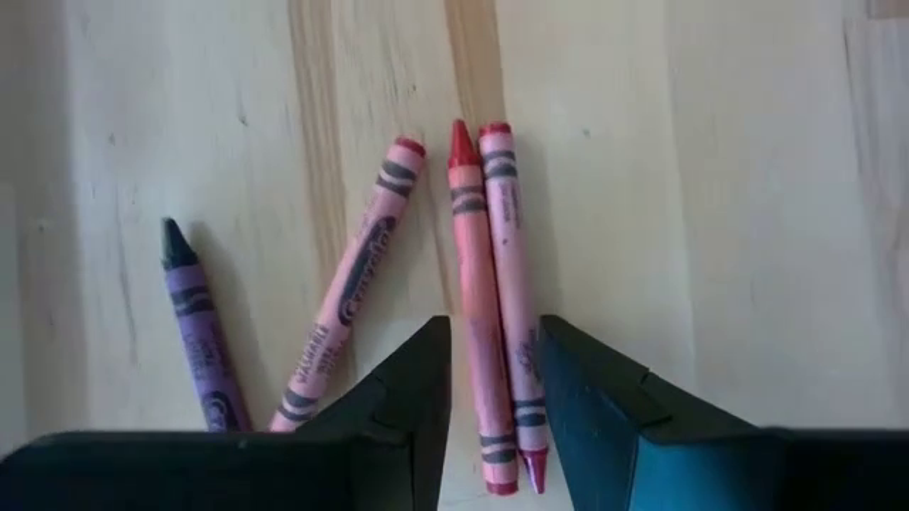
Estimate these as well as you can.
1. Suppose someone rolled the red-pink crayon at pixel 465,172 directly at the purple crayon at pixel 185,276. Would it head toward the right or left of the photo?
Left
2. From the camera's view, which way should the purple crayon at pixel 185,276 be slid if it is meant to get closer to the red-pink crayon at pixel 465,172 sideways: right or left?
Right
